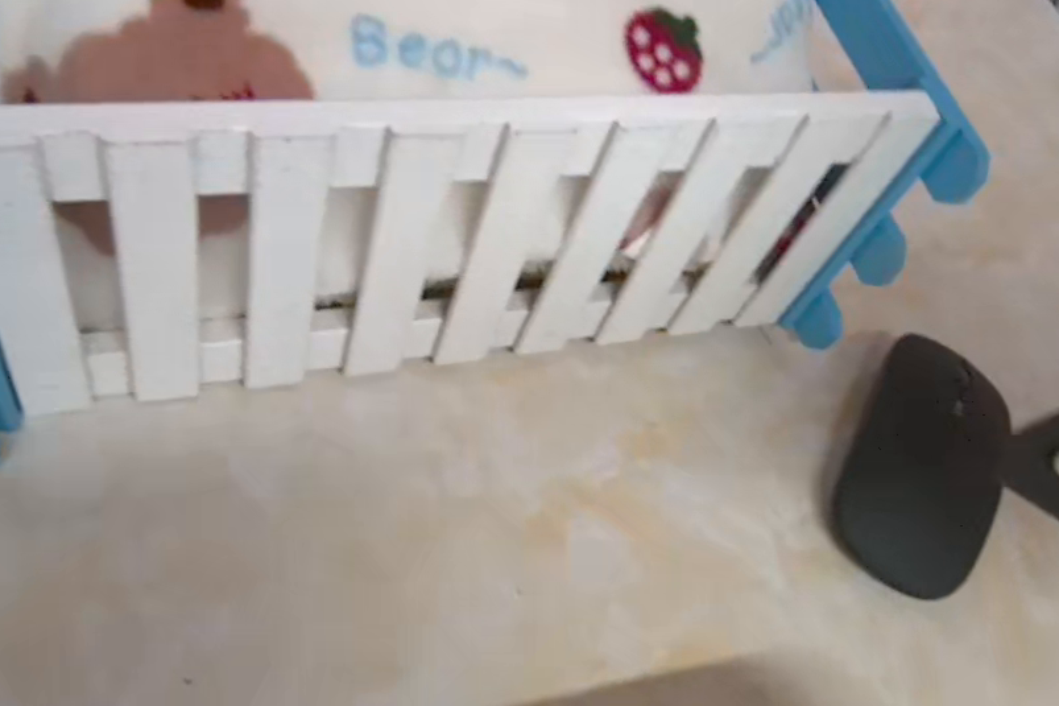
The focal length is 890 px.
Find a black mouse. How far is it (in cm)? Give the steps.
Position in the image: (917, 491)
Edges: (852, 440), (999, 499)
Apparent size = sqrt((999 - 852)^2 + (499 - 440)^2) = 158 px
Real size: about 6.1 cm
Distance = focal length * real size / apparent size = 890 * 6.1 / 158 = 34.4 cm
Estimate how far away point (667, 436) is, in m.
0.326
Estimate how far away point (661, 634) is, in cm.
28.8
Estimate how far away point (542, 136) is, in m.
0.230
